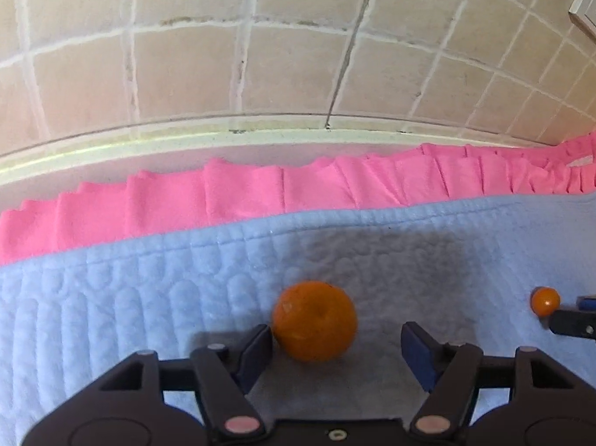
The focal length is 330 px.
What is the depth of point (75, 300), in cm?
12.8
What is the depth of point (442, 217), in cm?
25.1
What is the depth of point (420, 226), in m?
0.238
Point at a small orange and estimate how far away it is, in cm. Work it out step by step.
Pixel: (315, 319)
Endpoints: (272, 321), (357, 321)
Size in pixels = 357 - 272 = 85 px
Physical size ≈ 3.9 cm
Distance from the camera = focal length * physical size / size in pixels = 330 * 3.9 / 85 = 15.1 cm
